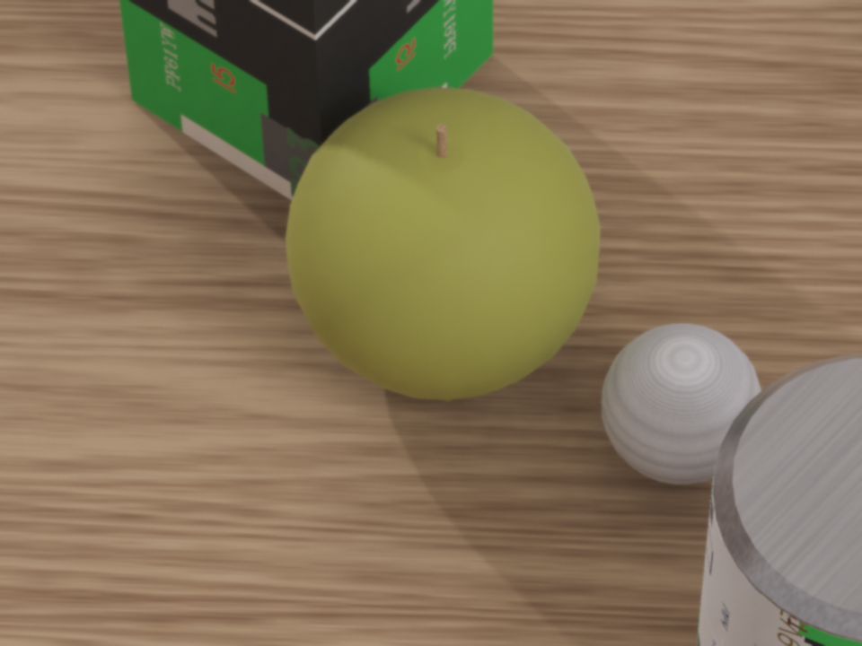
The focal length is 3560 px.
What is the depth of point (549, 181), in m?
0.87
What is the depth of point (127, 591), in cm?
87.5
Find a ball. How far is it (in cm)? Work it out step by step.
Position in the image: (675, 400)
Opposite edges: (635, 469), (712, 330)
Size in the image = sqrt((712 - 635)^2 + (469 - 330)^2) = 159 px
Real size ≈ 3.9 cm
Distance from the camera = focal length * real size / size in the image = 3560 * 3.9 / 159 = 87.3 cm
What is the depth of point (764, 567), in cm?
75.0
